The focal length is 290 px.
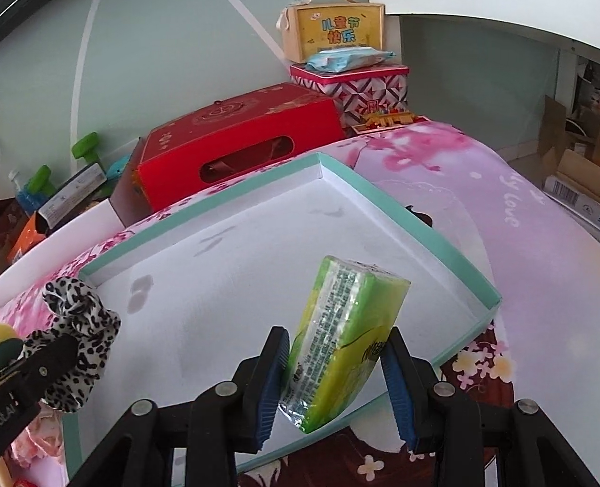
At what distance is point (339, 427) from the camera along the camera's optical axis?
121 millimetres

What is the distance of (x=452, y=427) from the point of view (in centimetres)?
5.4

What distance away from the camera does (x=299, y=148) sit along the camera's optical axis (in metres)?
0.451

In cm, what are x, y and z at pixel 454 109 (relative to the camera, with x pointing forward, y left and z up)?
(81.5, -51.1, 47.1)

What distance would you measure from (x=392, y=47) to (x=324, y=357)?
69.6 cm

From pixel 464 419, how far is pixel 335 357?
1.73 inches

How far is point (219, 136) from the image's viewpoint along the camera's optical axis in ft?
1.345

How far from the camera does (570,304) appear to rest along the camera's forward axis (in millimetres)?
137

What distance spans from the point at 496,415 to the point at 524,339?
11.1cm

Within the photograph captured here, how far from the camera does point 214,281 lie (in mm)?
230

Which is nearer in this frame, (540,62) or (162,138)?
(162,138)

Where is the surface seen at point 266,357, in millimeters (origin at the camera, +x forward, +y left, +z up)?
(92, 12, -38)

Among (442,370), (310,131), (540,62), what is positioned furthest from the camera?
(540,62)

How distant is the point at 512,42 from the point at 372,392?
1299 millimetres

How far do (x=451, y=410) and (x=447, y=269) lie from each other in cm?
13.1

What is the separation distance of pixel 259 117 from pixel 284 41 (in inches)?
11.59

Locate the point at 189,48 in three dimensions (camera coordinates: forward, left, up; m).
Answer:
(0.500, 0.255, 0.430)

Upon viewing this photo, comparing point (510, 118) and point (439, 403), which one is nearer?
point (439, 403)

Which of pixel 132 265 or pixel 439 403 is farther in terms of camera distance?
pixel 132 265

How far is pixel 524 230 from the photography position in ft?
0.644

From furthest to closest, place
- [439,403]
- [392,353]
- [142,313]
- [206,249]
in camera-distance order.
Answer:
[206,249] > [142,313] > [392,353] > [439,403]

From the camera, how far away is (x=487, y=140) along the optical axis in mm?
949

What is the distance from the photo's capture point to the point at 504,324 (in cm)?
14.6
